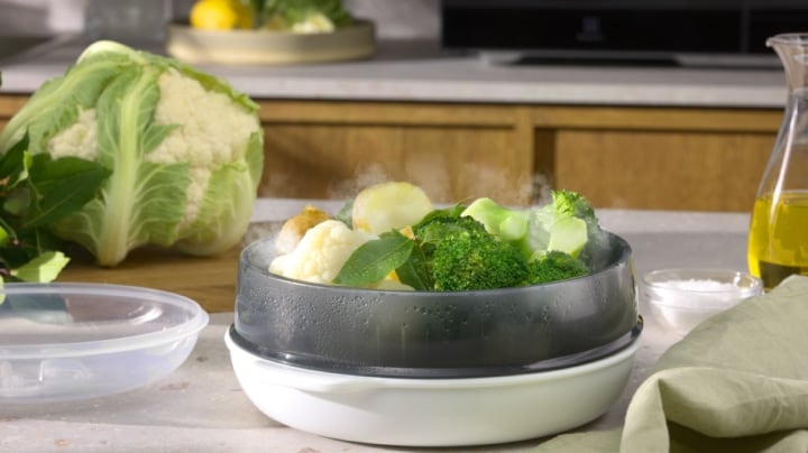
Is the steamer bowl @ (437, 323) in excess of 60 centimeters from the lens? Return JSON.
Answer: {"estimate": true}
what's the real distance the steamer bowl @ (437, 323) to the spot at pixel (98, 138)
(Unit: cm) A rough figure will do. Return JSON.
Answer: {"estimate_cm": 51}
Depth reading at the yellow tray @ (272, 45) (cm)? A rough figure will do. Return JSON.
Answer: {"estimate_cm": 271}
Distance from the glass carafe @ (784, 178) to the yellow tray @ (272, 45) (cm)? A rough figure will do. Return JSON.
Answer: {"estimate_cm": 135}
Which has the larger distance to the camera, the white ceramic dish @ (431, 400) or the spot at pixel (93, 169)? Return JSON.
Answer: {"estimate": "spot at pixel (93, 169)"}
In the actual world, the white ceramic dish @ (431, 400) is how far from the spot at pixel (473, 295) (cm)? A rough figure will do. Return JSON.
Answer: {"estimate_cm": 6}
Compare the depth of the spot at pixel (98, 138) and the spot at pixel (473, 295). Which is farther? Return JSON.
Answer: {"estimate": "spot at pixel (98, 138)"}
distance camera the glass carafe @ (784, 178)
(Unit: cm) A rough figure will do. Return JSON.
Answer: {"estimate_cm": 145}
